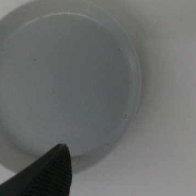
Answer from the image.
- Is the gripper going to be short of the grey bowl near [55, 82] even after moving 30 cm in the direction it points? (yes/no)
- no
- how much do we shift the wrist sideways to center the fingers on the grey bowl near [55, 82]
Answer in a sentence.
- To be in line with the grey bowl near [55, 82], the fingertips should slide 9.0 cm left.
